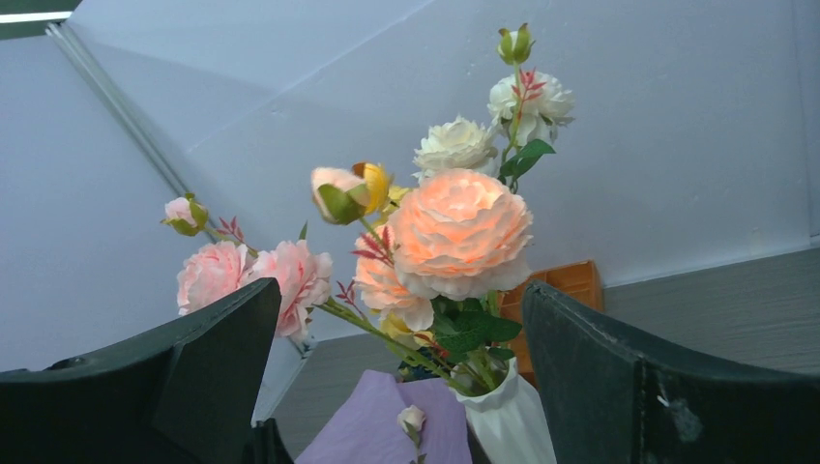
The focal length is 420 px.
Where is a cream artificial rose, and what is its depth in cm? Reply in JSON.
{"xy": [456, 145], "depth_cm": 31.8}
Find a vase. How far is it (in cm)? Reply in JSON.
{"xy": [505, 413], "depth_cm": 38.8}
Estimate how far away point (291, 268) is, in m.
0.305
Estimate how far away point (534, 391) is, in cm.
41.0
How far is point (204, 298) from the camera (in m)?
0.303
